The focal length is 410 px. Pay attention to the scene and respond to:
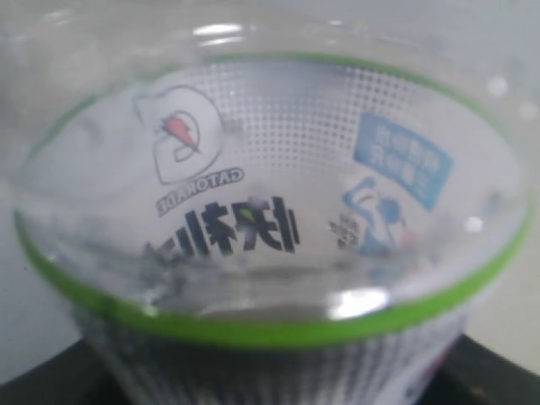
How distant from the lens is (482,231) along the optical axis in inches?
10.39

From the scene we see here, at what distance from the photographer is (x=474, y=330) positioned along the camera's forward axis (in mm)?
204

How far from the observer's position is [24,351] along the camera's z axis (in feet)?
0.644

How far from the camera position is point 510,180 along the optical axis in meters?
0.300

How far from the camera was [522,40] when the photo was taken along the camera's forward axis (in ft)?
1.269

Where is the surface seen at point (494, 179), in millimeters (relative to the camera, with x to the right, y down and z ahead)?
(161, -5, 300)

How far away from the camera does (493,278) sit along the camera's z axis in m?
0.236

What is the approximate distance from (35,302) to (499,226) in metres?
0.275

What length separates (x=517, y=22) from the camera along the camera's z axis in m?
0.384

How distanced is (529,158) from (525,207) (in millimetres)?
64

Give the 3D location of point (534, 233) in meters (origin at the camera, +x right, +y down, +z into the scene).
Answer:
(0.162, 0.029, 0.256)

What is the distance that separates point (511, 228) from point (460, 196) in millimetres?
36

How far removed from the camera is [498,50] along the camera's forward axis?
0.405 m

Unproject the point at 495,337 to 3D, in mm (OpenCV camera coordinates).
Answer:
(108, 72, 200)

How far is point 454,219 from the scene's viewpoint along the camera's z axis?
27.1cm
